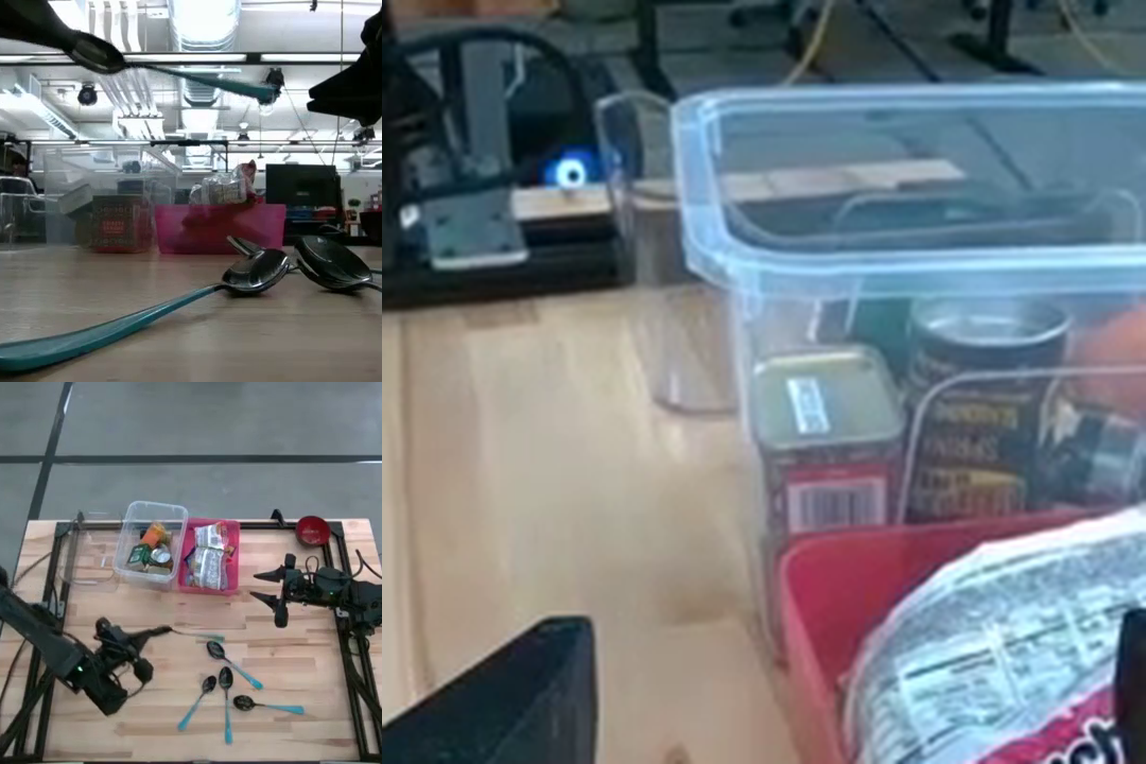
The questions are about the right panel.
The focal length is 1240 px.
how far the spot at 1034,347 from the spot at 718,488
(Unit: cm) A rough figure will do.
Around 20 centimeters.
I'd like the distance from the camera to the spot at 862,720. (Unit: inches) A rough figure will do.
About 10 inches.
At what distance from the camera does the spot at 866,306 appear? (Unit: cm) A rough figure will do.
I'd say 34 centimeters.
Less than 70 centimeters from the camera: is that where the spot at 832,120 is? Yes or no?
Yes.
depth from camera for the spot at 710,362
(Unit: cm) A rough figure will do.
57 centimeters from the camera.
